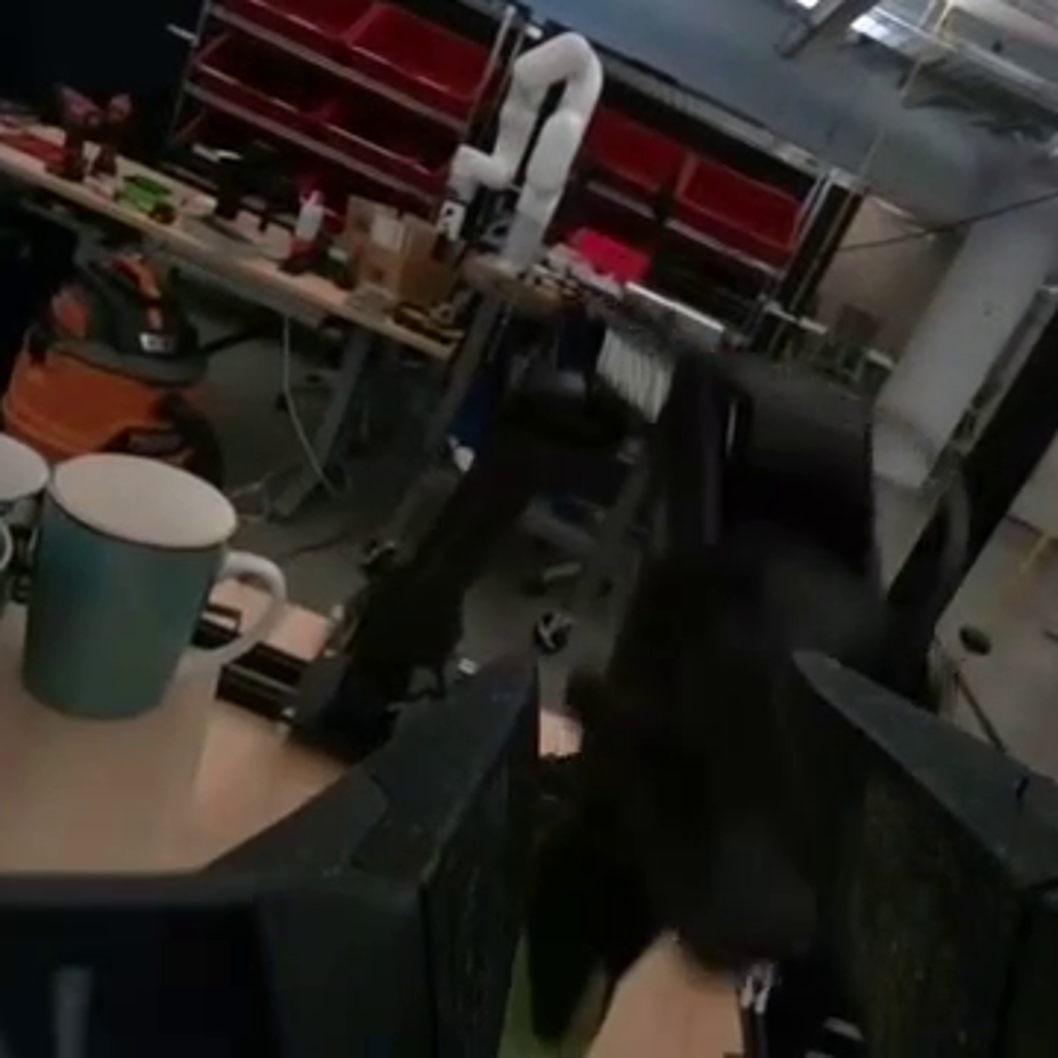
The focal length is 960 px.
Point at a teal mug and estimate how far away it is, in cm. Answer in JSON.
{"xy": [133, 559], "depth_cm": 46.8}
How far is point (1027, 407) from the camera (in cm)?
65.8
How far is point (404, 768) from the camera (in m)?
0.07
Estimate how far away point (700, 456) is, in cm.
32.9
